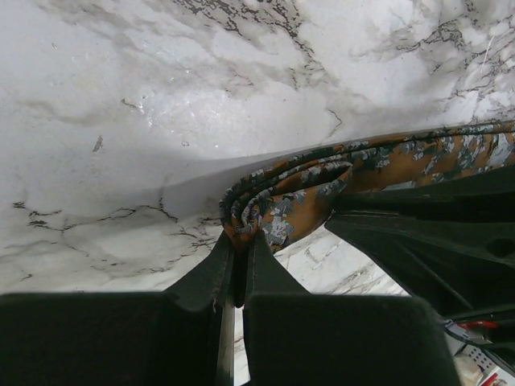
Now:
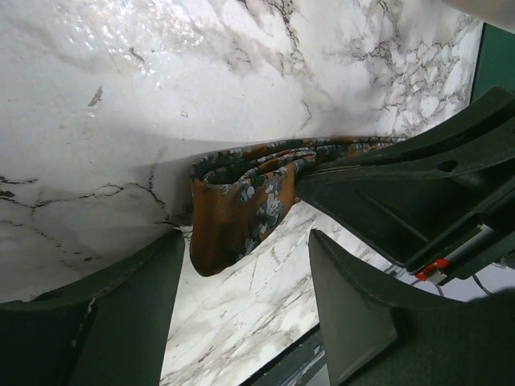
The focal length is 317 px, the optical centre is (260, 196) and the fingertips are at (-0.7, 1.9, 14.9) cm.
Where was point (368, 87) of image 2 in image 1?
[425, 77]
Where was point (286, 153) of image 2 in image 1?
[311, 166]
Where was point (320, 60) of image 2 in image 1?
[347, 64]
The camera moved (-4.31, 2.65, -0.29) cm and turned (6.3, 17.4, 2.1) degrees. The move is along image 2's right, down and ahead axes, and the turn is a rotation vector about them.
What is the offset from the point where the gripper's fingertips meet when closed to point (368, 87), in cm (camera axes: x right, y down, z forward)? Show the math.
Same point in image 1: (425, 77)
Lens distortion: small
Without the rotation = (425, 77) rotated by (-6.3, -17.4, -2.1) degrees = (310, 121)
Shift in x = 310 - 368 = -58 px
Pixels from centre = 310 - 260 = 50 px
Depth = (focal length * move right - pixels from centre * move ahead) / shift = (317 * (-4.31) - 50 * (-0.29)) / (-58) = (-1366.27 - (-14.5)) / (-58) = -1351.77 / (-58) = 23.3 cm
Right of the camera: about 8.1 cm
Down from the camera: about -8.2 cm
Offset = (right, down, depth) - fingertips = (8.1, -8.2, 23.3) - (-0.7, 1.9, 14.9) = (8.8, -10.1, 8.4) cm
Is that point where the fingertips would close? no
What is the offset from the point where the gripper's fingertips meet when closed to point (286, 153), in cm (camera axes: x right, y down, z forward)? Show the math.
Same point in image 1: (311, 166)
Lens distortion: small
Without the rotation = (311, 166) rotated by (-6.3, -17.4, -2.1) degrees = (213, 201)
Shift in x = 213 - 286 = -73 px
Pixels from centre = 213 - 260 = -47 px
Depth = (focal length * move right - pixels from centre * move ahead) / shift = (317 * (-4.31) - (-47) * (-0.29)) / (-73) = (-1366.27 - 13.63) / (-73) = -1379.9 / (-73) = 18.9 cm
Right of the camera = (x - centre x) * depth / focal length = (286 - 260) * 18.9 / 317 = 1.6 cm
Down from the camera = (y - centre y) * depth / focal length = (153 - 196) * 18.9 / 317 = -2.6 cm
Offset = (right, down, depth) - fingertips = (1.6, -2.6, 18.9) - (-0.7, 1.9, 14.9) = (2.3, -4.5, 4.0) cm
Is that point where the fingertips would close? no
